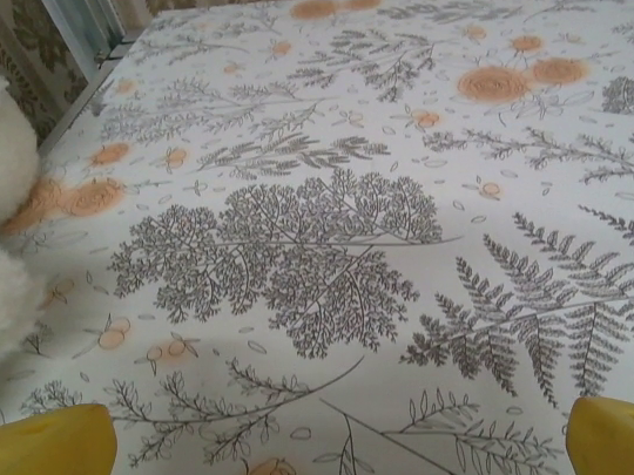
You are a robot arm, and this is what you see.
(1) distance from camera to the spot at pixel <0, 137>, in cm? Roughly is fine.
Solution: Around 23 centimetres.
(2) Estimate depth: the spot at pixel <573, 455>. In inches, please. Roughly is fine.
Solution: Around 4 inches.
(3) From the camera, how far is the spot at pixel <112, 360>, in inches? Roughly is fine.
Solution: Around 7 inches.
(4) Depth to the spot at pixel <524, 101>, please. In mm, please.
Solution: Around 261 millimetres.
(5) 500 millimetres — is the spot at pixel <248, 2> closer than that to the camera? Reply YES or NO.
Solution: YES.
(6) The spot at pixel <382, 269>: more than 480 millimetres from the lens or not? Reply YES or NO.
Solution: NO.
